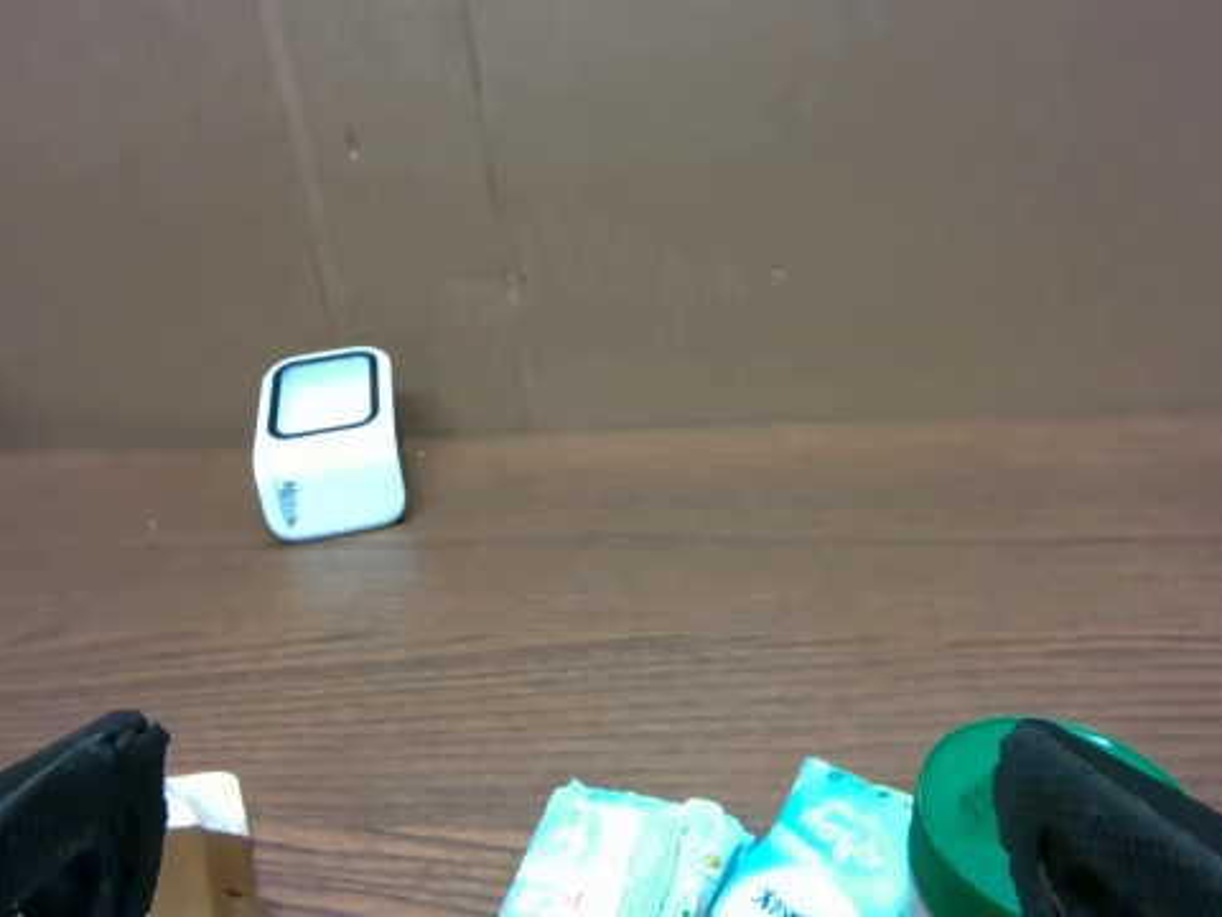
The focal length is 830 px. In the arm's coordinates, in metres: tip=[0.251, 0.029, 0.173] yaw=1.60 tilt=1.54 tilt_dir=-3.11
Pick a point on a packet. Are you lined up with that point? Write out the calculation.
Packet: pixel (627, 857)
Where the gripper would land if lowered straight down: below the image
Gap right in the image ≈ -0.009 m
Gap up in the image ≈ 0.112 m
Image right, in the arm's axes = (cos(yaw), sin(yaw)) = (cos(1.60), sin(1.60)) = (-0.029, 1.000)
Image up, in the arm's axes = (-sin(yaw), cos(yaw)) = (-1.000, -0.029)
Move = gap right * image right + gap up * image up = -0.009 * (-0.029, 1.000) + 0.112 * (-1.000, -0.029) = (-0.112, -0.012) m
Target = tip + move = (0.251, 0.029) + (-0.112, -0.012) = (0.139, 0.017) m
Distance to move = sqrt((-0.112)^2 + (-0.012)^2) = 0.113 m
Lined up (within 0.02 m)? 0.113 >= 0.02, so no
